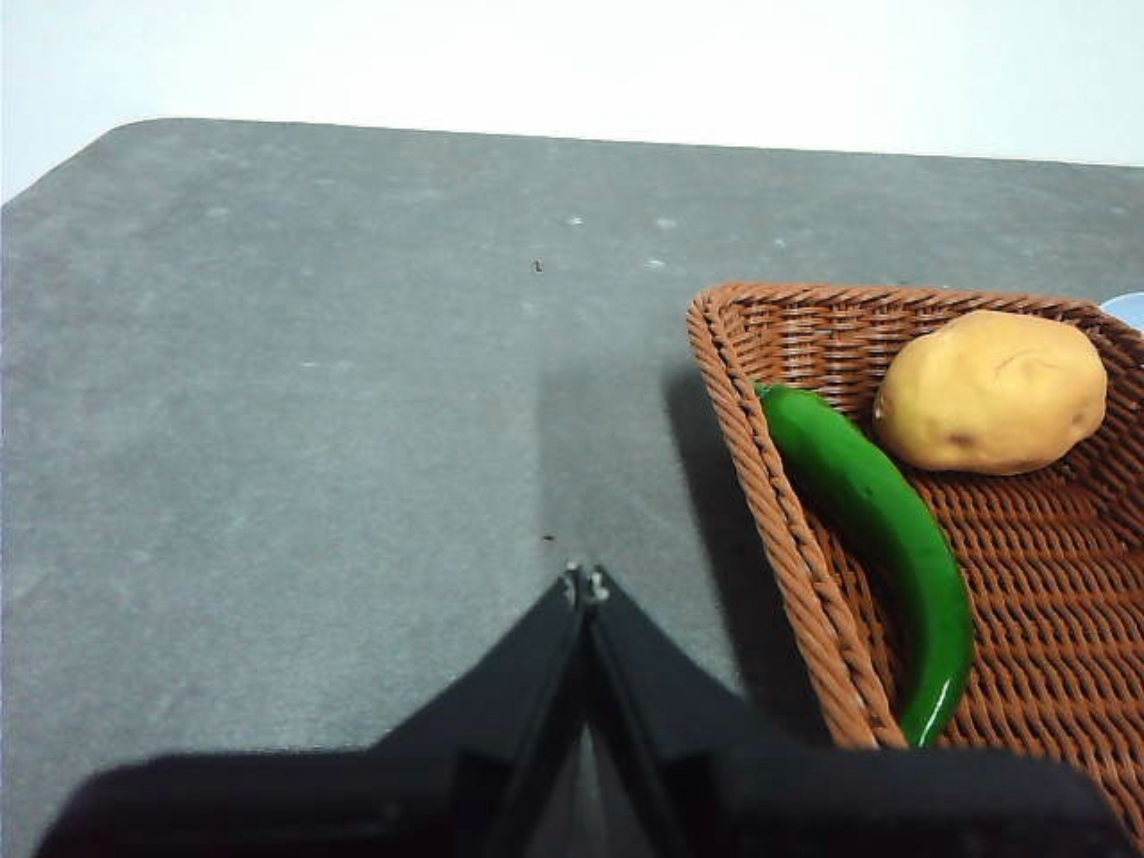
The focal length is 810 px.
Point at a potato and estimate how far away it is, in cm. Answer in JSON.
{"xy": [991, 394], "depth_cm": 29.8}
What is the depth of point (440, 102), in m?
0.714
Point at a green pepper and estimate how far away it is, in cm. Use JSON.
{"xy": [860, 492], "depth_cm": 28.5}
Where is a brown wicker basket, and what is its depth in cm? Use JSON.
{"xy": [1046, 540], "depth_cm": 30.7}
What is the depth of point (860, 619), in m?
0.269
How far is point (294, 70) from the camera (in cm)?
69.0
